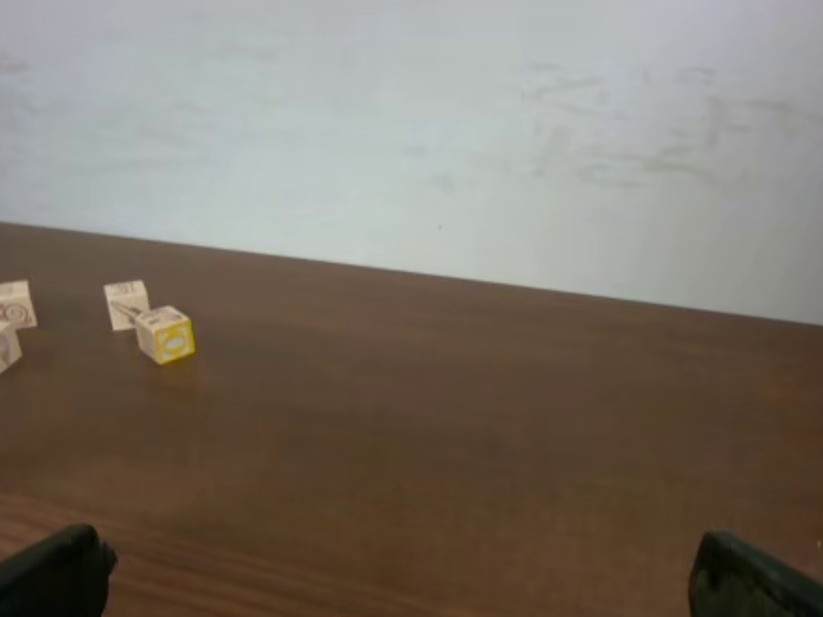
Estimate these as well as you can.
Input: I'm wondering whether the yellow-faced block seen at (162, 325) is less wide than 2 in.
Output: Yes
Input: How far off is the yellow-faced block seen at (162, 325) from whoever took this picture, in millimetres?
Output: 448 mm
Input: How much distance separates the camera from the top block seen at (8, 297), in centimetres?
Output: 47.5 cm
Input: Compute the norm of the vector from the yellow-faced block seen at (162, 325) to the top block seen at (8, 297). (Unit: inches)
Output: 5.4 in
